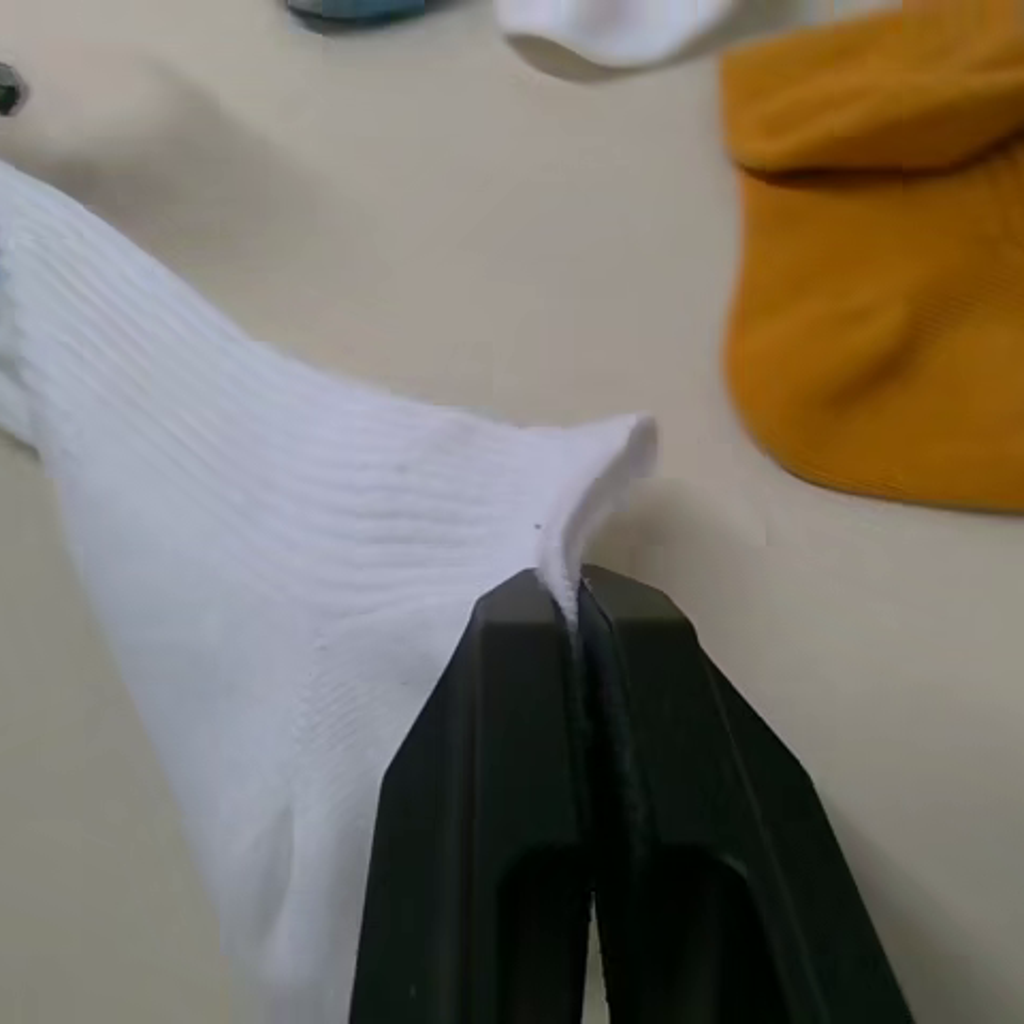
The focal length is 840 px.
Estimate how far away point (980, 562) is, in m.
0.126
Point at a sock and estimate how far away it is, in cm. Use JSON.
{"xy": [613, 33], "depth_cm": 22.6}
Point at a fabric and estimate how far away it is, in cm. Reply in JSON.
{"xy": [954, 308], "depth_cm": 14.3}
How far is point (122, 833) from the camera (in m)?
0.128
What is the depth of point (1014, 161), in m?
0.153
